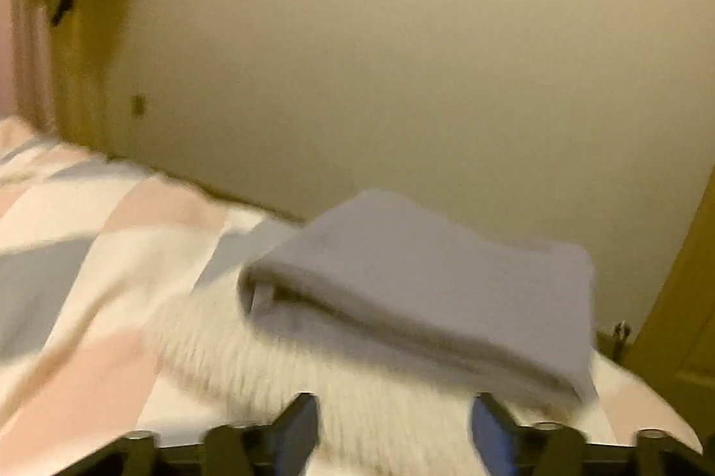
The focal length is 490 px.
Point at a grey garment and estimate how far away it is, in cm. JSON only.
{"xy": [379, 280], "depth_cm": 27.7}
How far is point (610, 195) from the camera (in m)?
1.134
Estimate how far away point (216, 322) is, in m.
0.316
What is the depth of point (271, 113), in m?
1.418
